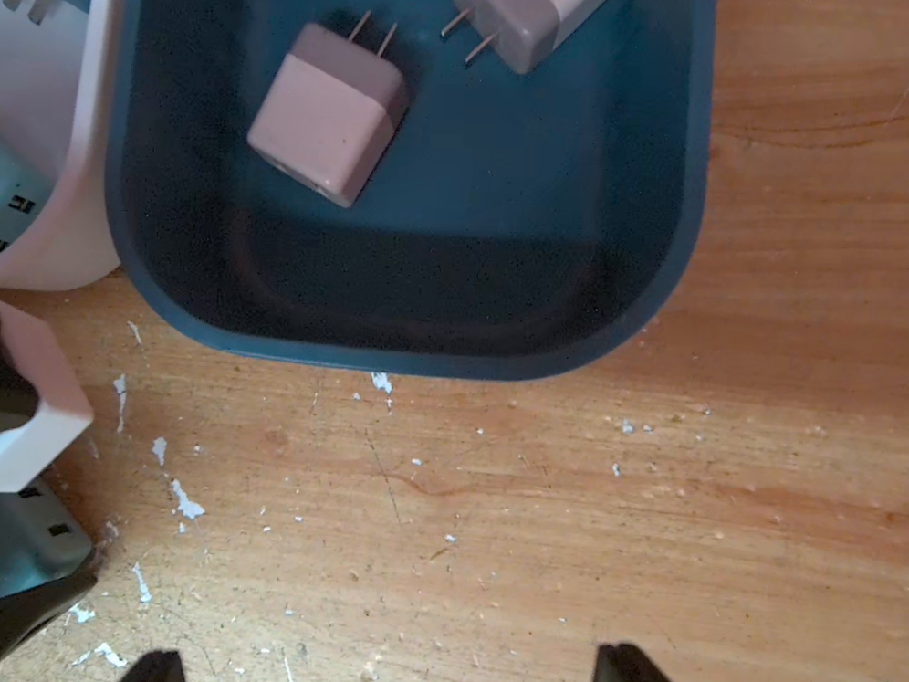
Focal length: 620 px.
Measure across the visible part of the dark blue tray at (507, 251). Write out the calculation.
Physical size ≈ 16.5 cm
Edges: (116, 70), (711, 92)
Apparent size = √((711 - 116)² + (92 - 70)²) = 595 px
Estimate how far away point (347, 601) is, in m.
0.222
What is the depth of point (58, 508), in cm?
22.8
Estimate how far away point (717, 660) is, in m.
0.204
